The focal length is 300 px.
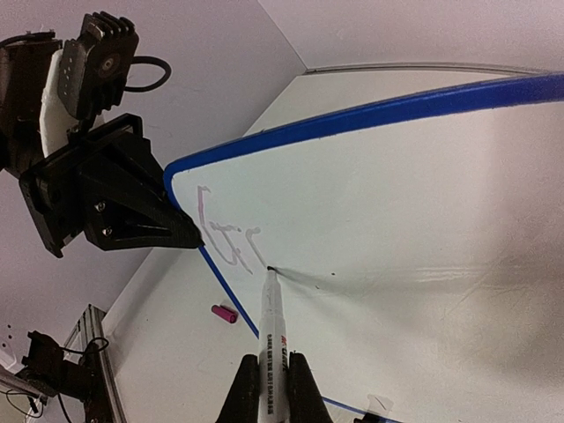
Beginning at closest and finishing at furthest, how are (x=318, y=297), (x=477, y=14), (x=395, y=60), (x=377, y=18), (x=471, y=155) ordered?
(x=471, y=155)
(x=318, y=297)
(x=477, y=14)
(x=377, y=18)
(x=395, y=60)

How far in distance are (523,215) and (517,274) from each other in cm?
2.2

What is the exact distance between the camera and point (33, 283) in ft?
1.56

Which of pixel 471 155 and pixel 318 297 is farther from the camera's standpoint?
pixel 318 297

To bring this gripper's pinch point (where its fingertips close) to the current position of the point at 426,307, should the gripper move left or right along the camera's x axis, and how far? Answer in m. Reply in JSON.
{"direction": "right", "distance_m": 0.053}

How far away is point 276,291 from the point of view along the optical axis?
0.13m

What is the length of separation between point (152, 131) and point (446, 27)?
55.0cm

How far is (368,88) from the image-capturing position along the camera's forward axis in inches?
18.29

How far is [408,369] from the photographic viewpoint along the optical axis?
128 mm

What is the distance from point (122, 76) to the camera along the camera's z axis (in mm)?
143

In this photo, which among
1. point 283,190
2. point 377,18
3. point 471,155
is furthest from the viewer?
point 377,18

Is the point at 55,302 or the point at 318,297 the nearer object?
the point at 318,297

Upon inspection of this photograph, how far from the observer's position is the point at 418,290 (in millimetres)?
96

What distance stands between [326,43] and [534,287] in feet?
2.08

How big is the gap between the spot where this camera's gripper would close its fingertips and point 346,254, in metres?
0.04

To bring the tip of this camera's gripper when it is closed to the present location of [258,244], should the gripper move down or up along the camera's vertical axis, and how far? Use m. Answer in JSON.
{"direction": "up", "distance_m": 0.037}

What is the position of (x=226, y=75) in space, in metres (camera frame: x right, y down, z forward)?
(-0.103, -0.290, 0.595)

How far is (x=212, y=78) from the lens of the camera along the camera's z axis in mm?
581

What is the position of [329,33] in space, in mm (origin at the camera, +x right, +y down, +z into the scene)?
(109, -366, 541)

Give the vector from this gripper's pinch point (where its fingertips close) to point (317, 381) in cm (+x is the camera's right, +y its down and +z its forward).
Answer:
(2.9, 7.3, 10.4)

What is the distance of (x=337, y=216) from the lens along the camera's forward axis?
0.325 feet

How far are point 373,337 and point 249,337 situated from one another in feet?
0.72

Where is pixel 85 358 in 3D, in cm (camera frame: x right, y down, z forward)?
(-36.8, 28.3, 46.2)

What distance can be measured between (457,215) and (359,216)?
31mm

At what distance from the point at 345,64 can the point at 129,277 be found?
0.66 m

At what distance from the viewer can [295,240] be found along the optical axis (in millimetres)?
119

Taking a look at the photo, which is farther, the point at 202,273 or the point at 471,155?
the point at 202,273
